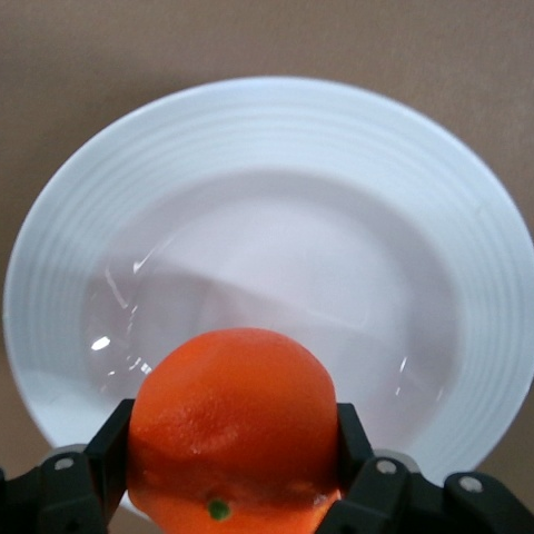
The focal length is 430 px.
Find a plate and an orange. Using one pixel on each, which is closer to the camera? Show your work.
Plate: pixel (304, 208), depth ≈ 17.2 cm
Orange: pixel (233, 434), depth ≈ 12.2 cm
Compare the depths: 12.2 < 17.2
Answer: orange
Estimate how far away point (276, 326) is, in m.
0.20
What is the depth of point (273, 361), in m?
0.14
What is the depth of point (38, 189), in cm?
18.5
